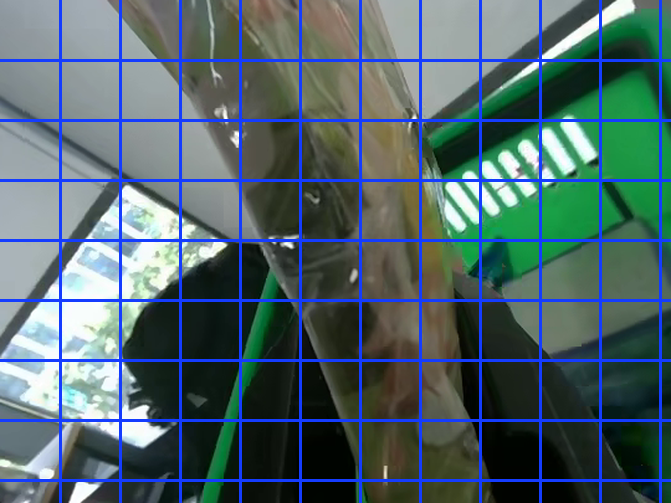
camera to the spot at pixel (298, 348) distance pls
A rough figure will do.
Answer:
0.07 m
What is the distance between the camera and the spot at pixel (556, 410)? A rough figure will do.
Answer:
0.06 m
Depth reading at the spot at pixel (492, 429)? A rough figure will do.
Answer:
0.06 m
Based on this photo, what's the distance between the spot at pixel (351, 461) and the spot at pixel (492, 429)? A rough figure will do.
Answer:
0.02 m
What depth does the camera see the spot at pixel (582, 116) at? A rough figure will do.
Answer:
0.28 m
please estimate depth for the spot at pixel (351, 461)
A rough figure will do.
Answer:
0.07 m
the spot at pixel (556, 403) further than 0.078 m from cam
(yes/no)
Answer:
no
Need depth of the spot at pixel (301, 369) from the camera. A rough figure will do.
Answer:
0.07 m
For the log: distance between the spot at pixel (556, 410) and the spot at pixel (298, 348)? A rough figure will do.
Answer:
0.04 m
